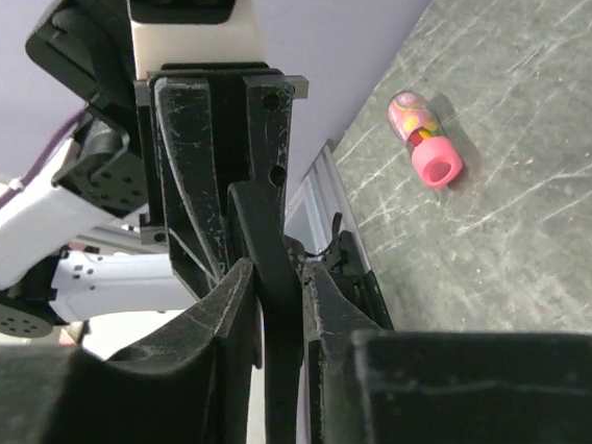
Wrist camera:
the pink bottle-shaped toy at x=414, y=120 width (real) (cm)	4
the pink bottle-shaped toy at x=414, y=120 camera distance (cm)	48
